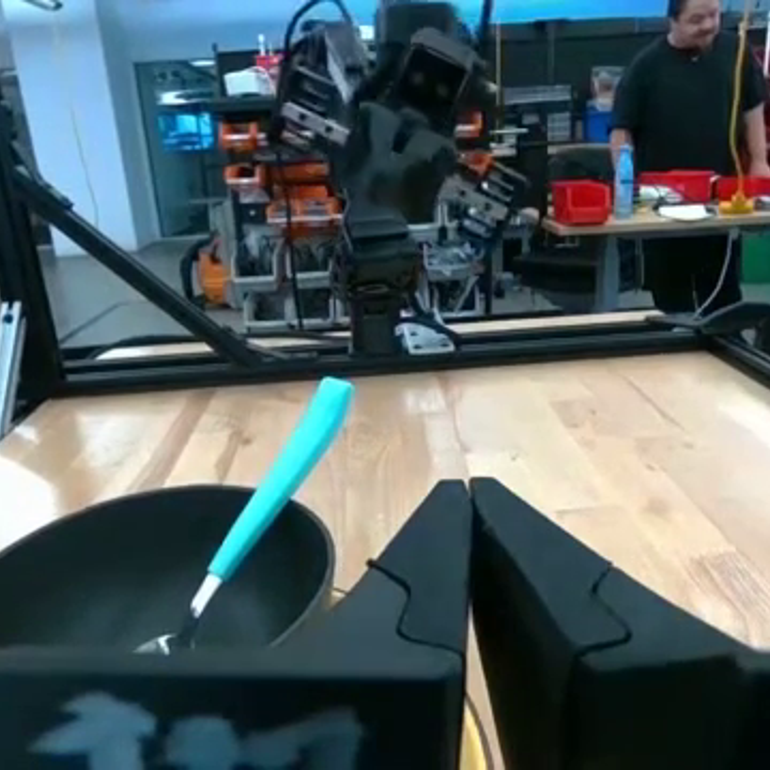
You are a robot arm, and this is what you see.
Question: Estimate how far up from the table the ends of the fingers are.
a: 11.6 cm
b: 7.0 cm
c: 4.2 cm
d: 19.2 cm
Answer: d

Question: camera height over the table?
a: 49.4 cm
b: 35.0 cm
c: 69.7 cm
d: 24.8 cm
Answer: d

